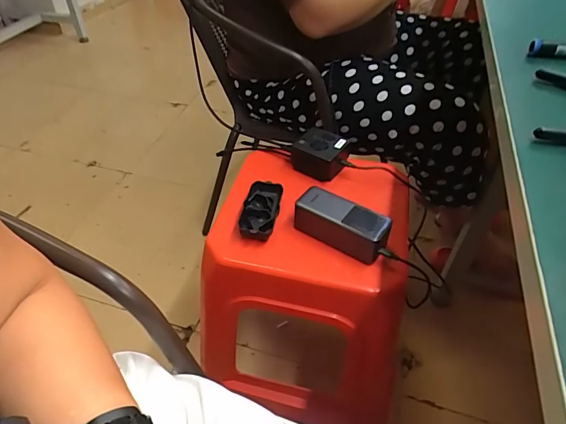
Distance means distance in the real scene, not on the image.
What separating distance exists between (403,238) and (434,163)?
0.678ft

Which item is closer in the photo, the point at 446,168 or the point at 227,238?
the point at 227,238

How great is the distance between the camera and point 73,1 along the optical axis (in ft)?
6.478

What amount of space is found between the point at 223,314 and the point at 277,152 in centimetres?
32.2

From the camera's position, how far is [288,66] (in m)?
0.875

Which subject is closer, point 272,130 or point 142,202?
point 272,130

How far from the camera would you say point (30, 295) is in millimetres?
273

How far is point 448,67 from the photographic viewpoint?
1167 millimetres

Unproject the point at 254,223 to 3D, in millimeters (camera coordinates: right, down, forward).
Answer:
(-43, 18, 618)

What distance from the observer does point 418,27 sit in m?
1.168

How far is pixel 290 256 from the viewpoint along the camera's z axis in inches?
23.61

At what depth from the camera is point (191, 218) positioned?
1415mm

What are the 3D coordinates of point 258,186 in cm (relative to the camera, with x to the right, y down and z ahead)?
(-4.0, -4.3, 67.5)

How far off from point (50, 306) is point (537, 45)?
510 mm

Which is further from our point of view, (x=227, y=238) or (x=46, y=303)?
(x=227, y=238)

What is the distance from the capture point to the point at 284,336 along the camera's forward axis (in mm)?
1046

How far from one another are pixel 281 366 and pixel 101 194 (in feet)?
3.088

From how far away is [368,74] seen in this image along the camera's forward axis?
2.818 ft

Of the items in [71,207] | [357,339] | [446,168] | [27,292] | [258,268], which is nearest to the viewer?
[27,292]

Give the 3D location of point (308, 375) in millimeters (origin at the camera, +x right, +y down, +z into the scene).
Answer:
(58, 382, 960)

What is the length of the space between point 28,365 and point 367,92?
2.543 ft

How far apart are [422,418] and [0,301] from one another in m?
0.896

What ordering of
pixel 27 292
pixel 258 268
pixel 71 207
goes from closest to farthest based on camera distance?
pixel 27 292
pixel 258 268
pixel 71 207
